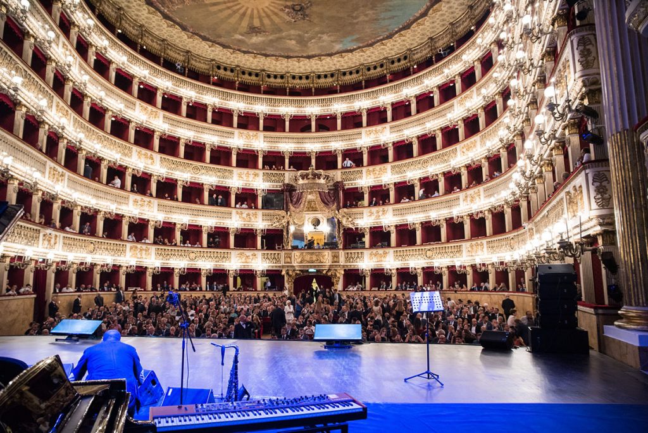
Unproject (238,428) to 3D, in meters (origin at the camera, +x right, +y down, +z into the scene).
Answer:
(-0.74, 1.83, 3.72)

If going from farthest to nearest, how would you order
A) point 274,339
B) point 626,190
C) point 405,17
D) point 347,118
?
point 347,118, point 405,17, point 274,339, point 626,190

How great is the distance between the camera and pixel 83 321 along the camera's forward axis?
534 inches

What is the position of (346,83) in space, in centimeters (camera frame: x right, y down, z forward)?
(194, -1153, 3738)

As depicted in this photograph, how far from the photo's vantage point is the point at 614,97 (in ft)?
28.9

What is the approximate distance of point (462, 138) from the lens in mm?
29125

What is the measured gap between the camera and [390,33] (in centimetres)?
3228

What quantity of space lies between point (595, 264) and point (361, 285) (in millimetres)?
22342

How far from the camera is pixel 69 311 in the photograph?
2189 cm

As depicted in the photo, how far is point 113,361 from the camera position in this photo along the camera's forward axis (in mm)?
5738

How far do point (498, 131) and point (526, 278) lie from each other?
8.61 meters

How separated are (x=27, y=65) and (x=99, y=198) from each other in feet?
30.2

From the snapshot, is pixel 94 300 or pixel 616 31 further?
pixel 94 300

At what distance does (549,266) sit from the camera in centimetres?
1045

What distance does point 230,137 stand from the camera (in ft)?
114

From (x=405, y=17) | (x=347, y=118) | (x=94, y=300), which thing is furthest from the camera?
(x=347, y=118)

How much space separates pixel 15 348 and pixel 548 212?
1690 cm

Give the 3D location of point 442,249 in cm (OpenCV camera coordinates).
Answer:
(797, 223, 2902)

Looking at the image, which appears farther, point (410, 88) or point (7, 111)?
point (410, 88)

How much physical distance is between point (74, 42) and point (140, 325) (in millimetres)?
17075

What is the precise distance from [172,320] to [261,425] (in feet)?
52.2

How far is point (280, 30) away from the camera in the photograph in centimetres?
3175

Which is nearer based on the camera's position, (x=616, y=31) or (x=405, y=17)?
(x=616, y=31)
